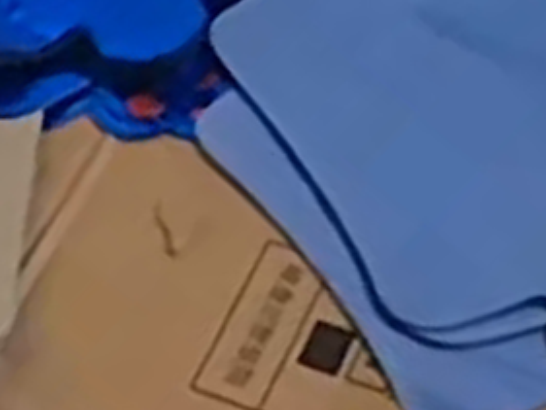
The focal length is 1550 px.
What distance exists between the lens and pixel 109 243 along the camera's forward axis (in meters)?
0.574

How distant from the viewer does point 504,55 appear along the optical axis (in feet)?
1.991

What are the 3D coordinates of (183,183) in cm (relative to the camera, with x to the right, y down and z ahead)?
(-3.3, -0.8, 58.7)

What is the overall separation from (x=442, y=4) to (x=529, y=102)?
0.054 metres

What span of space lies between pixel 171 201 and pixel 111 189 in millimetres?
23

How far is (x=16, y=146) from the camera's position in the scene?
59.8 cm

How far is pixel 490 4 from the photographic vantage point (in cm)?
61.4

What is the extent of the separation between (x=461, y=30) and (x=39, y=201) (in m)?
0.178

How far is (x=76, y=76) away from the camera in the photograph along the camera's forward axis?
60.9cm

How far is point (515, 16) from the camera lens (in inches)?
24.01

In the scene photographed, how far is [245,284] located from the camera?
0.563m

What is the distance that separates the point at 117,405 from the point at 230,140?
0.115 m

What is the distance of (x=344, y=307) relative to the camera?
0.552 metres

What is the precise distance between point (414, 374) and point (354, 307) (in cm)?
3.4

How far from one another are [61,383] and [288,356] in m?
0.078

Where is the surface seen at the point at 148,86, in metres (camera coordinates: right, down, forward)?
(-0.048, -0.046, 0.605)

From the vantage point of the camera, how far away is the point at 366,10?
62.1 cm

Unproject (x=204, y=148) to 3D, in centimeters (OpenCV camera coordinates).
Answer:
(-2.6, -2.2, 59.4)
